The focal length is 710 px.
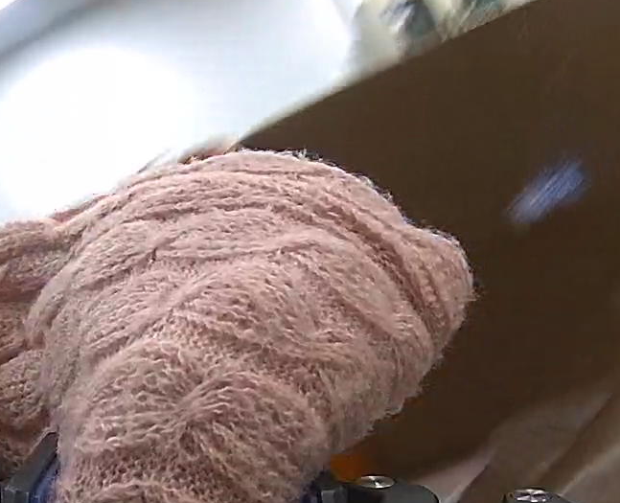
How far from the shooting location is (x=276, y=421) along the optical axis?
0.324ft

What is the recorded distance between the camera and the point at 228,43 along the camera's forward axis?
153.79 inches

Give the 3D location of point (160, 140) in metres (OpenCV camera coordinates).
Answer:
(-0.828, -0.629, 3.933)

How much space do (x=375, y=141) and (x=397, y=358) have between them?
376 millimetres

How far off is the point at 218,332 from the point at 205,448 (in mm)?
18

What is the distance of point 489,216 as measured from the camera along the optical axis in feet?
1.55

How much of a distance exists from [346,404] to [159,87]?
13.197ft

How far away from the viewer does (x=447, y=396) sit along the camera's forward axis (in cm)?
49.6

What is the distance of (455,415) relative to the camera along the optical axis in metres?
0.50

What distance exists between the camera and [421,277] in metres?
0.13

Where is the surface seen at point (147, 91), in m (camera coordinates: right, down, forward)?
(-0.904, -0.916, 3.924)

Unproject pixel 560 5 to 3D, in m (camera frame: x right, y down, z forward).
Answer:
(0.174, -0.163, 0.443)

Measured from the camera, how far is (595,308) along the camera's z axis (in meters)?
0.47

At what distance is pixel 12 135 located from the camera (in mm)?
3925

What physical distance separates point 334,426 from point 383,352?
0.02 meters

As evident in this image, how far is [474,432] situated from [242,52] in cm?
366.2

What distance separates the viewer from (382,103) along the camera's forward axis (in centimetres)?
47.7
